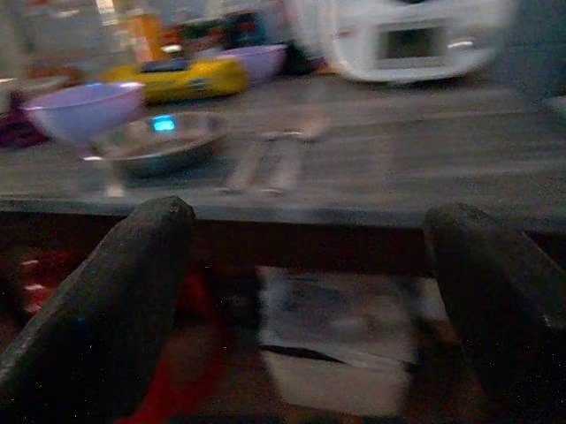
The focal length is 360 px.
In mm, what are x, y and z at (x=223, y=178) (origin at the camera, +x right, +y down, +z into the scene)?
(-58, -28, 353)

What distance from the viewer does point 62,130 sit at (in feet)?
1.431

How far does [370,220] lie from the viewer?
0.880 feet

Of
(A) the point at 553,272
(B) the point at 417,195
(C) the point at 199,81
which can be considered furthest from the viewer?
(C) the point at 199,81

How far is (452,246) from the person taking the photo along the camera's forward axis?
0.086 m

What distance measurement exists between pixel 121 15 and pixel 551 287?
1.023 meters

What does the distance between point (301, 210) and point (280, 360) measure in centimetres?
56.9

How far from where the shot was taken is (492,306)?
70mm

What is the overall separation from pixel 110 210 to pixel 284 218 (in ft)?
0.566

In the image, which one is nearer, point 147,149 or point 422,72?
point 147,149

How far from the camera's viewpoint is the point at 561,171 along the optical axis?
0.288m

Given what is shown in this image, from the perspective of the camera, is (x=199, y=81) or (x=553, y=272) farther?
(x=199, y=81)

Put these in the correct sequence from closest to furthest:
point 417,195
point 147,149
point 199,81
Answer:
point 417,195, point 147,149, point 199,81

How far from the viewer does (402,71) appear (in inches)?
22.36

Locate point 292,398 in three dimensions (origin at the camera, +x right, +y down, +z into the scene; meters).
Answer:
(0.024, 0.448, 0.823)

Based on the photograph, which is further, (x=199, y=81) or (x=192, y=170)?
(x=199, y=81)

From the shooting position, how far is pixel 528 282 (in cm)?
6.3

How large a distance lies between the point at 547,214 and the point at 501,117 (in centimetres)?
24.5

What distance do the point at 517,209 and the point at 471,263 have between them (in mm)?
210

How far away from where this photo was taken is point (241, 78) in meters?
0.665

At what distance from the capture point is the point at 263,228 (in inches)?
11.73

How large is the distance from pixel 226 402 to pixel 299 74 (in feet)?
2.677

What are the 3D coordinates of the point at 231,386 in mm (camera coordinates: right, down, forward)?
(-132, 470, 924)
